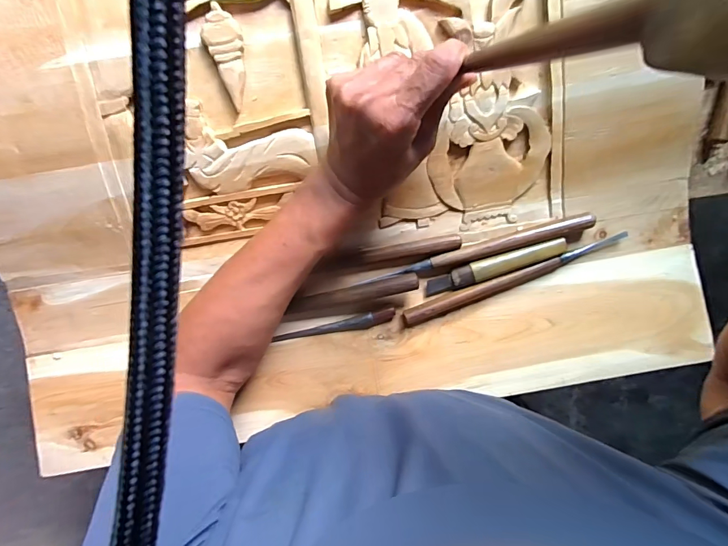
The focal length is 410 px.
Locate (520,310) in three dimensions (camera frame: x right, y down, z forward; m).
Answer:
(0.168, 0.040, 0.449)

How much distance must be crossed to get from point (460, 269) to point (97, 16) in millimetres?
390

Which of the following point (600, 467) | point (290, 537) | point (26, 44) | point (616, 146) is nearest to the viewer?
point (290, 537)

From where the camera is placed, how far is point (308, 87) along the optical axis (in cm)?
36.3

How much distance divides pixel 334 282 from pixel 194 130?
0.194 meters

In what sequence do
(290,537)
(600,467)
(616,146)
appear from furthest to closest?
(616,146) → (600,467) → (290,537)

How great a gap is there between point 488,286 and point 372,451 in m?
0.216

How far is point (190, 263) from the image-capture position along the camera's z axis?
41.6 cm

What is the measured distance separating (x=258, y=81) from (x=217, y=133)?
0.058 m

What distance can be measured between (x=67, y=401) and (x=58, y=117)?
0.291 meters

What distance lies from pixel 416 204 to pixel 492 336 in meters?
0.165

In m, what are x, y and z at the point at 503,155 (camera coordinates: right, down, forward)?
(0.135, -0.113, 0.403)

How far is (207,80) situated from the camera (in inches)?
14.14

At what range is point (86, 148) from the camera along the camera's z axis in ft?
1.201

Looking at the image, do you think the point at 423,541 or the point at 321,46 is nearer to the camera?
the point at 423,541

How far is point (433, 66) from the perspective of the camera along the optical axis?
27.5 cm

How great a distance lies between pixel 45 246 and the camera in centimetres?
39.2

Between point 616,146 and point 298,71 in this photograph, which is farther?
point 616,146

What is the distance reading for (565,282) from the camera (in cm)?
44.8

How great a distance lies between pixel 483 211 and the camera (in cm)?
42.9

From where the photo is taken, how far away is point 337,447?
305 millimetres

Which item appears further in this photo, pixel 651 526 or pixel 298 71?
pixel 298 71

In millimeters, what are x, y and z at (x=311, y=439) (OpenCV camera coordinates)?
(-41, 130, 321)
